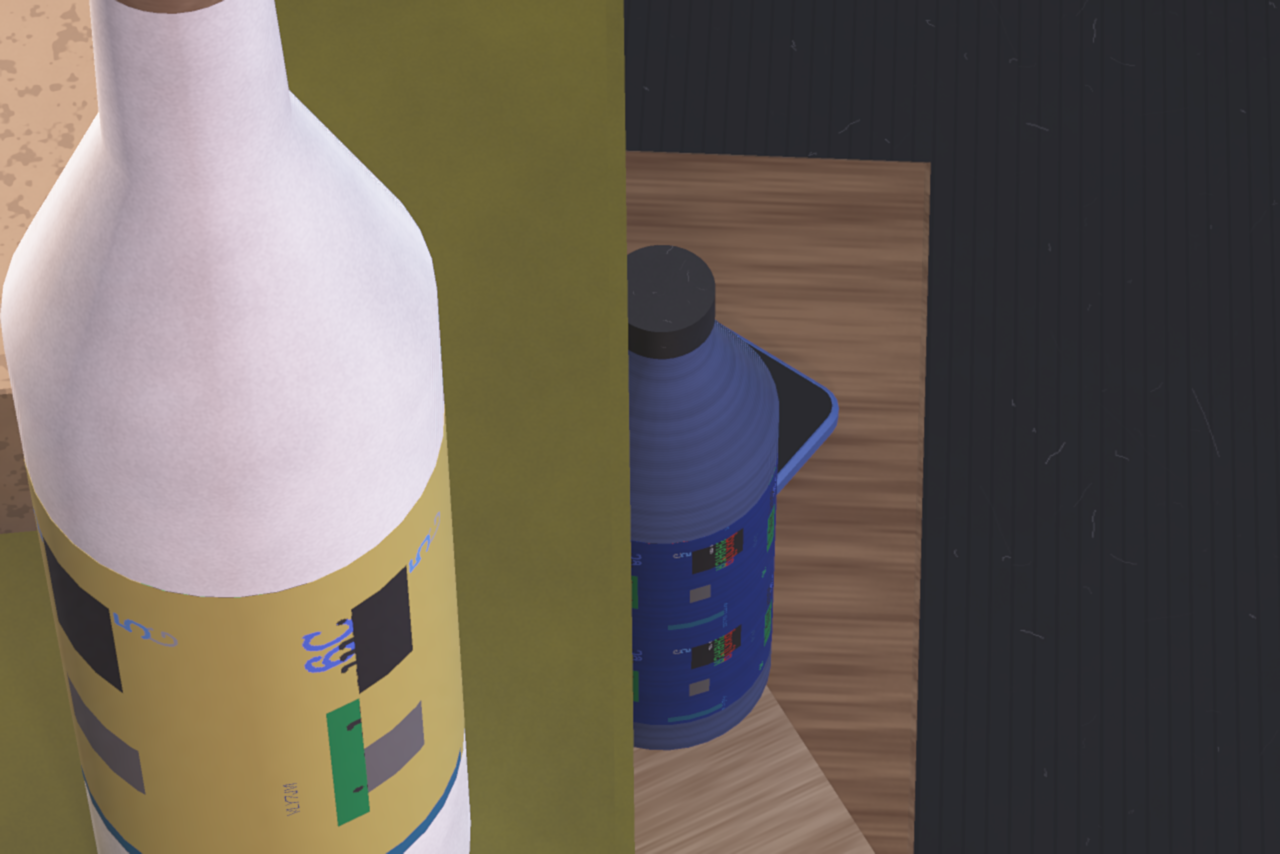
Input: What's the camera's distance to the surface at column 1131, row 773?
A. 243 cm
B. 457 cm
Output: A. 243 cm
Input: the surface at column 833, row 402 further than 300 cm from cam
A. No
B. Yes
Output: A. No
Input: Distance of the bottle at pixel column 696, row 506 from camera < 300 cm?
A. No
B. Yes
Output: B. Yes
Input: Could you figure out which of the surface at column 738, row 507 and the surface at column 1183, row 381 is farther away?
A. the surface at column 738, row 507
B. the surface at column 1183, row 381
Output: B. the surface at column 1183, row 381
